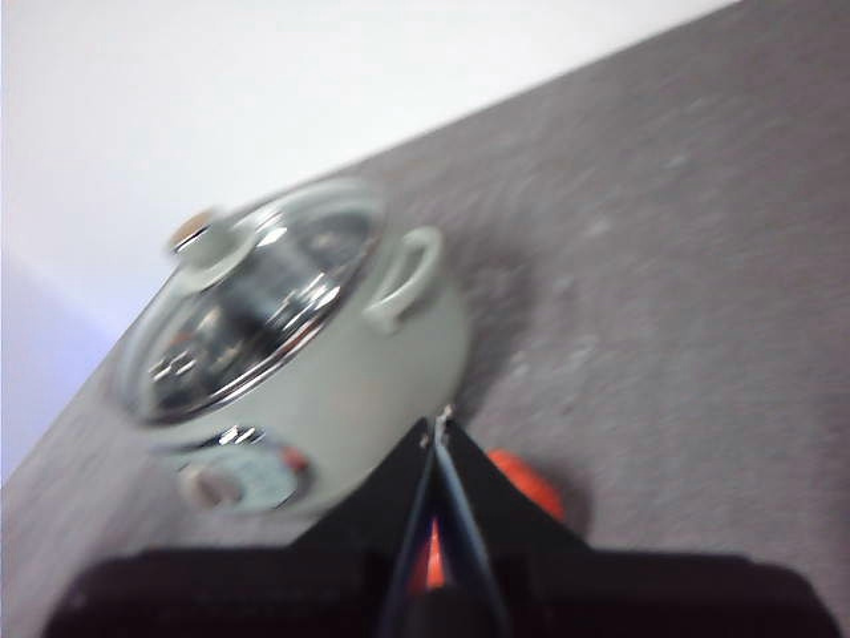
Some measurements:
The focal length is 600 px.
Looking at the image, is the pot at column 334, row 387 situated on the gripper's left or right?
I'm going with left.

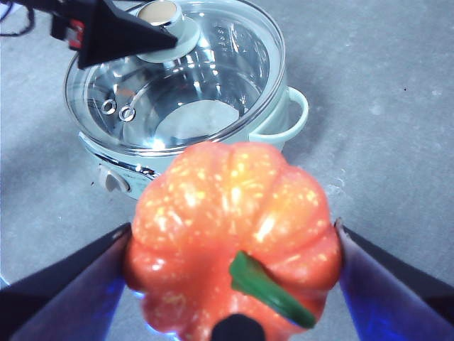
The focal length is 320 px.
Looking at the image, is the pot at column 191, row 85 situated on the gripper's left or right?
I'm going with left.

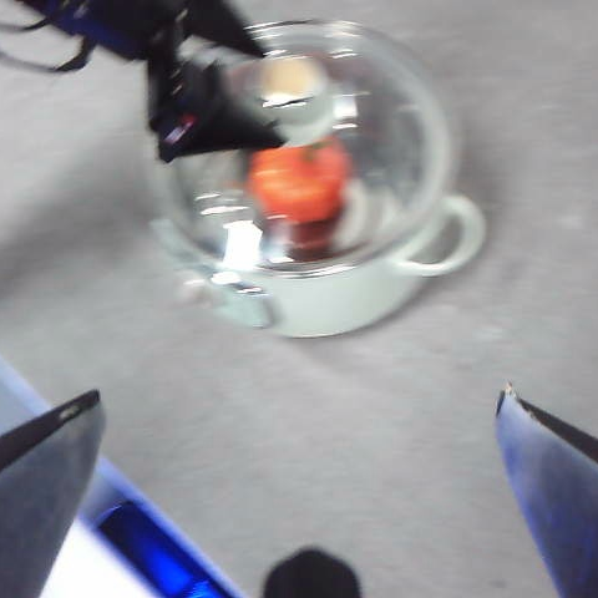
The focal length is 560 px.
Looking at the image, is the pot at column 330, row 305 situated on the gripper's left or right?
I'm going with right.

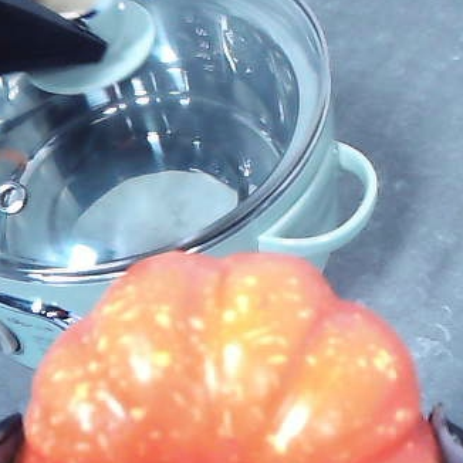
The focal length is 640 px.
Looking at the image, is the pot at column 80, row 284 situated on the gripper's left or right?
I'm going with left.

